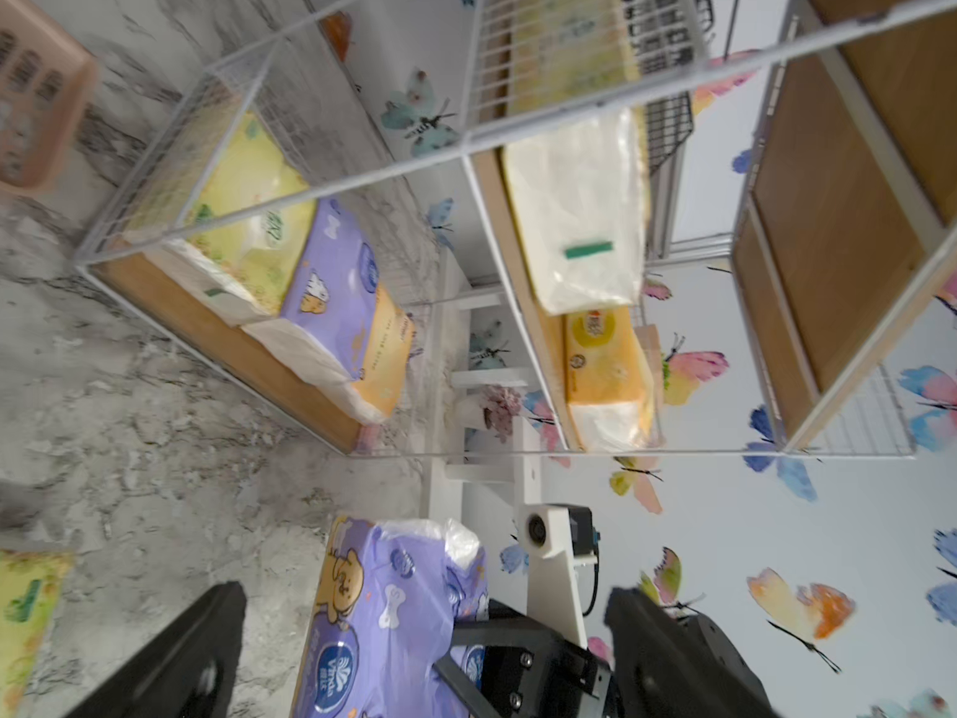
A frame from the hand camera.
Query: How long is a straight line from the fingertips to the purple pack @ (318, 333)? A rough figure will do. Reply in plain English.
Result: Close to 26 centimetres.
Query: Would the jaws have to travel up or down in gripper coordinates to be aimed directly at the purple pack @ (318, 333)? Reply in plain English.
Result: It's down in the gripper's frame.
